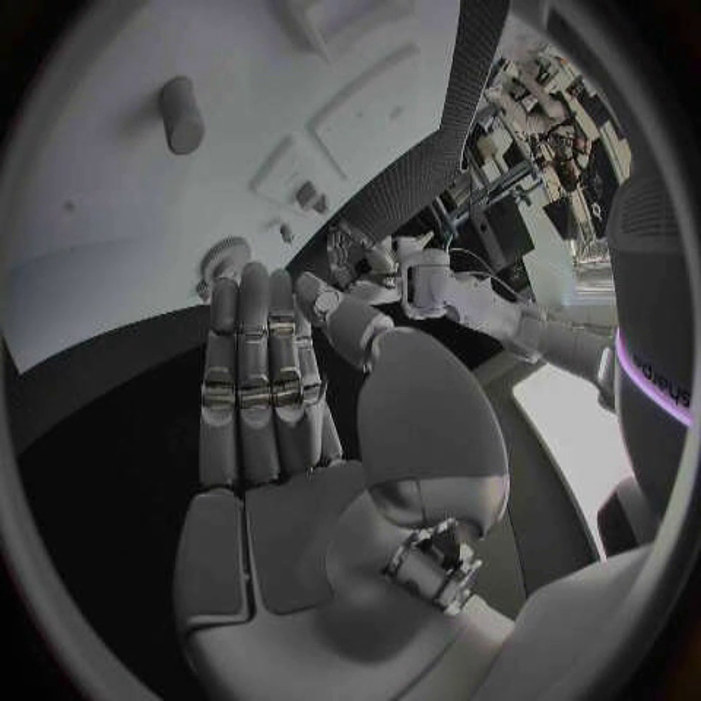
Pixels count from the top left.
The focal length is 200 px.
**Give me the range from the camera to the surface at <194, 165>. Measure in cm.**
Around 8.5cm.

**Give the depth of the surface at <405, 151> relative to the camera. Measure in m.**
Approximately 0.230m.

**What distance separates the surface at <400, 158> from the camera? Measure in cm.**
Its depth is about 24.6cm.

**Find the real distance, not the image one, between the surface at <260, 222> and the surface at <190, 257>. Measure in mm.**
Around 83mm, point to point.

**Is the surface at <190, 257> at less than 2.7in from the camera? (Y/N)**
N

